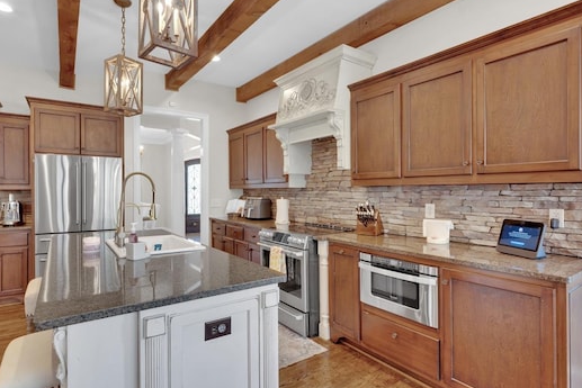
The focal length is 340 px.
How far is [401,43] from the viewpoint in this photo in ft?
10.4

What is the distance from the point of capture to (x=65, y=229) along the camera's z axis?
385cm

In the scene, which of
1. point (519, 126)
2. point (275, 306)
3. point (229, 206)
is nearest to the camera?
point (275, 306)

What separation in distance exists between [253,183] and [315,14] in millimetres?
2383

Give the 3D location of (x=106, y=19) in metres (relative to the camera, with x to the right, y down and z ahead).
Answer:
(-1.78, -1.68, 3.14)

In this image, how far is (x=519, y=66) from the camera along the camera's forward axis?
2.16 m

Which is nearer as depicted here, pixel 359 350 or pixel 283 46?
pixel 359 350

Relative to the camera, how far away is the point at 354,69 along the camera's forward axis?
3.33 metres

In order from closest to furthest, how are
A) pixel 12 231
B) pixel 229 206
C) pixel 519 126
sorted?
pixel 519 126 → pixel 12 231 → pixel 229 206

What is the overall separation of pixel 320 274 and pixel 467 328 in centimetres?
131

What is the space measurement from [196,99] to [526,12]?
13.4 ft

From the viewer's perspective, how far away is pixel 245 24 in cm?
292

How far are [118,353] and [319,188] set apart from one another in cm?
308

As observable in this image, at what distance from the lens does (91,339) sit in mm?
1207

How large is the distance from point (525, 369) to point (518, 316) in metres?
0.27

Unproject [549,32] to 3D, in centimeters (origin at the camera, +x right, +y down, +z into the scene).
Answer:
(148, -93, 203)

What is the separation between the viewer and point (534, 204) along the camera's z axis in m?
2.35

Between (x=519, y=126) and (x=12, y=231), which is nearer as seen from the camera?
(x=519, y=126)

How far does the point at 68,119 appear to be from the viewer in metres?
3.95

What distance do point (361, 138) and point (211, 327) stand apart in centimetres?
231

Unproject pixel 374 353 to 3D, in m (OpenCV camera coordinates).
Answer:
(0.64, 1.24, 2.71)

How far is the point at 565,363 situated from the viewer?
1.76 meters

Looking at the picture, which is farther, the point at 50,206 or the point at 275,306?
the point at 50,206
